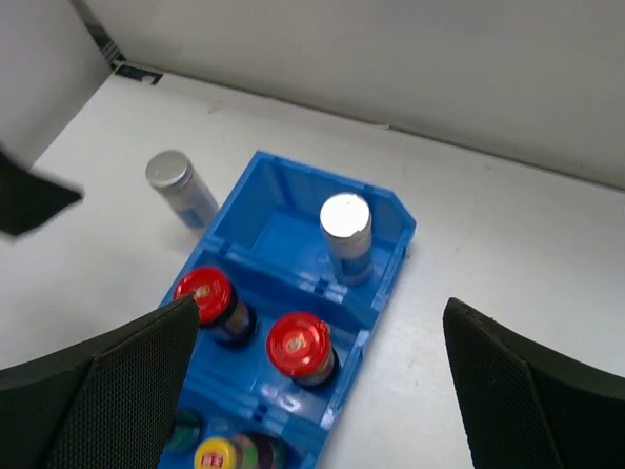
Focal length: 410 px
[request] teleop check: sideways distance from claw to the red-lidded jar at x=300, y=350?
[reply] 3.2 centimetres left
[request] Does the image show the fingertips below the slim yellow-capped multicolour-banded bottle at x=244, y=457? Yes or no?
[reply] no
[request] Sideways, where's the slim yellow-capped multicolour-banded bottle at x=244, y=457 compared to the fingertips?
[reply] 7.5 centimetres left
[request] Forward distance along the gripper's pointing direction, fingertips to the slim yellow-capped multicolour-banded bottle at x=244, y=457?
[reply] around 1.1 centimetres
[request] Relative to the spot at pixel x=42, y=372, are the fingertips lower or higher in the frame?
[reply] higher
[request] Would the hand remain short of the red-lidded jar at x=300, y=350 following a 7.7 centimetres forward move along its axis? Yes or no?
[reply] yes
